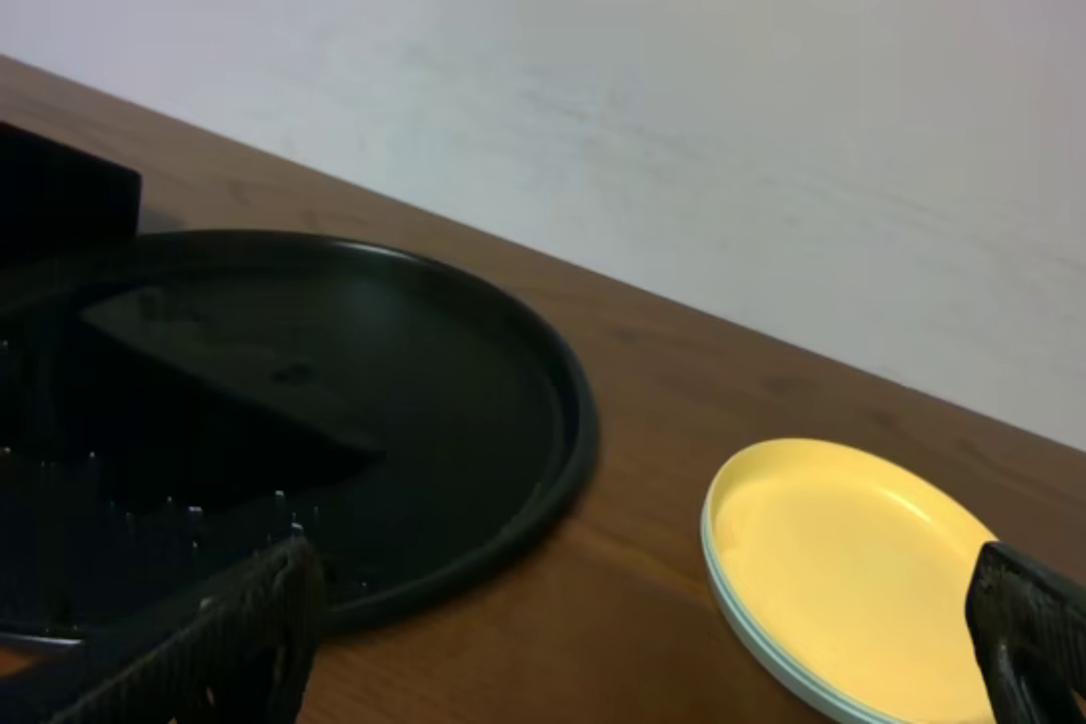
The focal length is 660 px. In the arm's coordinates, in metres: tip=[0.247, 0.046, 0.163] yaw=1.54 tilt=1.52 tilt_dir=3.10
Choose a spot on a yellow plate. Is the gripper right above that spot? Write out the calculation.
Yellow plate: pixel (855, 574)
Going straight down, the gripper lands: below the image
Error right in the image ~ 0.158 m
Error up in the image ~ 0.199 m
Image right, in the arm's axes = (cos(yaw), sin(yaw)) = (cos(1.54), sin(1.54)) = (0.031, 1.000)
Image up, in the arm's axes = (-sin(yaw), cos(yaw)) = (-1.000, 0.031)
Move = error right * image right + error up * image up = 0.158 * (0.031, 1.000) + 0.199 * (-1.000, 0.031) = (-0.194, 0.164) m
New position = tip + move = (0.247, 0.046) + (-0.194, 0.164) = (0.053, 0.210) m
Distance to move = sqrt((-0.194)**2 + 0.164**2) = 0.254 m
Lined up (within 0.02 m)? 0.254 >= 0.02, so no
